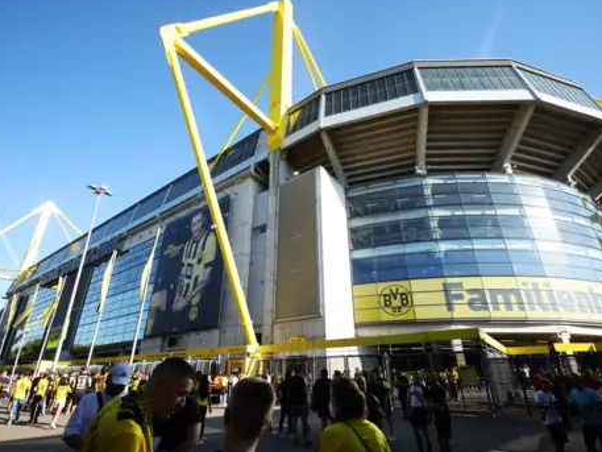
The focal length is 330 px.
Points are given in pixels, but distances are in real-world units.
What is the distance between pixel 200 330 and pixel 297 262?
1086 cm

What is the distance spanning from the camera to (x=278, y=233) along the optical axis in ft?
89.3

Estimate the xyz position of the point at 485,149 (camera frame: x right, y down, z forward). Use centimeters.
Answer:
(1490, -612, 2730)

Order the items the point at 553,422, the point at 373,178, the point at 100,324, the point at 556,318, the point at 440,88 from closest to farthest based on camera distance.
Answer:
the point at 553,422, the point at 556,318, the point at 440,88, the point at 373,178, the point at 100,324

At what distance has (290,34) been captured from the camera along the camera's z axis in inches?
1228

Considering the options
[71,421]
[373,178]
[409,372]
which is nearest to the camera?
[71,421]

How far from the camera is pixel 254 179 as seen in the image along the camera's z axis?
32.9 m

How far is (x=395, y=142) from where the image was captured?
27401 mm

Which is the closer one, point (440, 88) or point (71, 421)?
point (71, 421)

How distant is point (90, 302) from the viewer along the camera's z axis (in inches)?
1782

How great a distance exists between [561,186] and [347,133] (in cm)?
1810

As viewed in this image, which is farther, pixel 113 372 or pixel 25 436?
pixel 25 436

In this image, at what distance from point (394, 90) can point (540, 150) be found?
42.3 ft

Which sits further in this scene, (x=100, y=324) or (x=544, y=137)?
(x=100, y=324)

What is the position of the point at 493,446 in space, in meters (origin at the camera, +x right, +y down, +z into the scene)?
(4.39, 5.03, 7.30)

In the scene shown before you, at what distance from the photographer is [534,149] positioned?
2689cm

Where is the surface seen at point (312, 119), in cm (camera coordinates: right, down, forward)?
(98, -891, 2858)

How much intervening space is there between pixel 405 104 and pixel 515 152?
35.0 ft

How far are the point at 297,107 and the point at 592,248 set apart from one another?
26131mm

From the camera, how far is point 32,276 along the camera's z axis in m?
68.6

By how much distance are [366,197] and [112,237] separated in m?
41.4

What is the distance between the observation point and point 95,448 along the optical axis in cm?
159

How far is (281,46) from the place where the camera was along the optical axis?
98.3 feet
